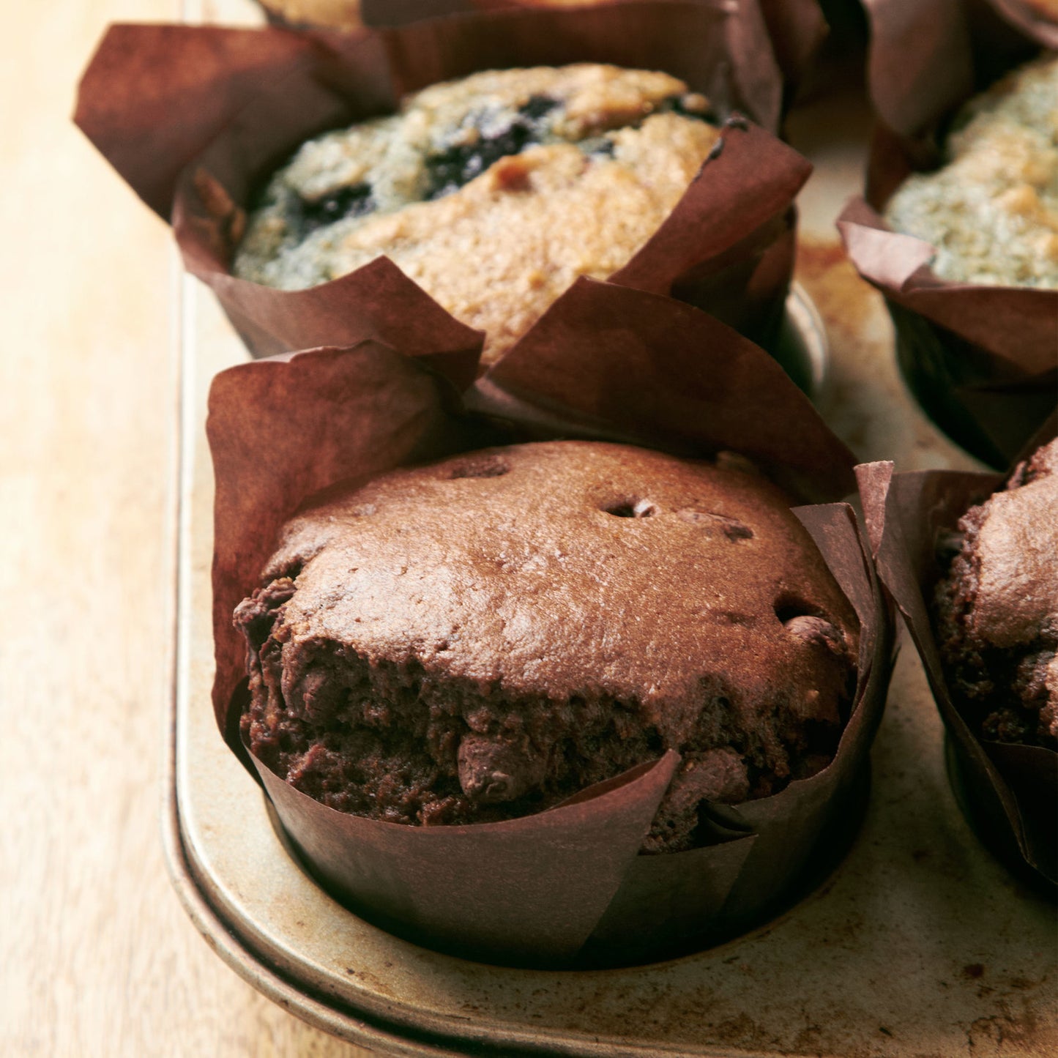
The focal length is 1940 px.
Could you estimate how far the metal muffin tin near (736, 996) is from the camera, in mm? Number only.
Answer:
223
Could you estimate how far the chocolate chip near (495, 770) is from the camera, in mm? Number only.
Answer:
211
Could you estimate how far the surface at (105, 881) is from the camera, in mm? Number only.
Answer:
265
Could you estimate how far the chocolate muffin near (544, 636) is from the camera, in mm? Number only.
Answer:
214
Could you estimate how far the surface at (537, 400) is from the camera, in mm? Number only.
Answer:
261
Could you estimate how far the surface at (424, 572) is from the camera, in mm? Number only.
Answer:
222
